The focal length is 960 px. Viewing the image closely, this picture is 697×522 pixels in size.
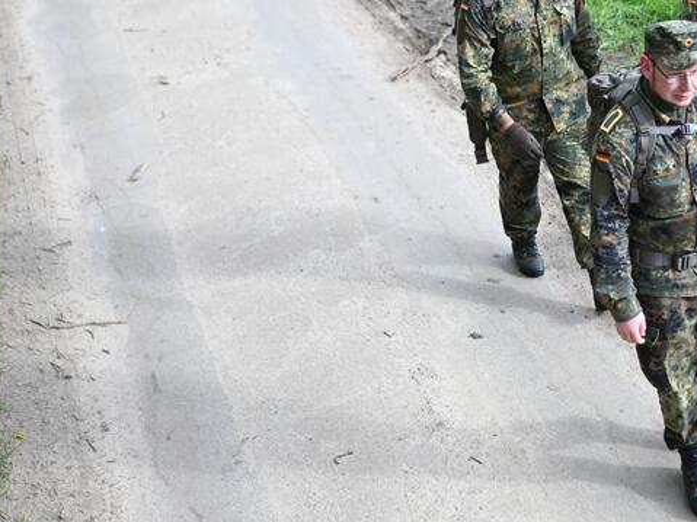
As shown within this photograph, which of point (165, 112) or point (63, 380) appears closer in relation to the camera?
point (63, 380)

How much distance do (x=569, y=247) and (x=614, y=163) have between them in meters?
2.14

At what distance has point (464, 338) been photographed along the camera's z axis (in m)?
5.45

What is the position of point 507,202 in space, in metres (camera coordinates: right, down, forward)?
(0.93, -0.34, 5.72)

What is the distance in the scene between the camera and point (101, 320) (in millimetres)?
5716

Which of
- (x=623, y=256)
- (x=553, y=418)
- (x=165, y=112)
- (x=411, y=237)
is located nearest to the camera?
(x=623, y=256)

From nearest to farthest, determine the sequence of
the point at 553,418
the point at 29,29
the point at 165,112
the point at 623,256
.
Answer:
the point at 623,256 < the point at 553,418 < the point at 165,112 < the point at 29,29

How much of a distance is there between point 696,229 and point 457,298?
189cm

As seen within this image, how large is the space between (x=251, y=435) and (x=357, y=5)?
595 centimetres

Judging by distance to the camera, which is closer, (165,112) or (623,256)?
(623,256)

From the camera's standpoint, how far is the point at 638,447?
4.68 meters

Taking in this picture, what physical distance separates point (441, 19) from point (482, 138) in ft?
12.9

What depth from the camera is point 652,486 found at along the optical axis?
176 inches

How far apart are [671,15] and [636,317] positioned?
503cm

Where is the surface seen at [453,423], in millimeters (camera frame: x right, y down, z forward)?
(527, 823, 4892)

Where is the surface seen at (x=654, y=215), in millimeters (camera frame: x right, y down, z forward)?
(1267, -186, 4096)

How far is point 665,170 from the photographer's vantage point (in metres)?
4.00

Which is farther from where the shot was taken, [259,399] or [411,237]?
[411,237]

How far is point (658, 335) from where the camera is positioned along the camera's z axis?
420 centimetres

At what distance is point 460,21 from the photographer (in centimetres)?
528

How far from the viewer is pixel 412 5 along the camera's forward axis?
9.54m

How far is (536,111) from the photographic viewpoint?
17.8 feet

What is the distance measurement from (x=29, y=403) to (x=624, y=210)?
3.20 m
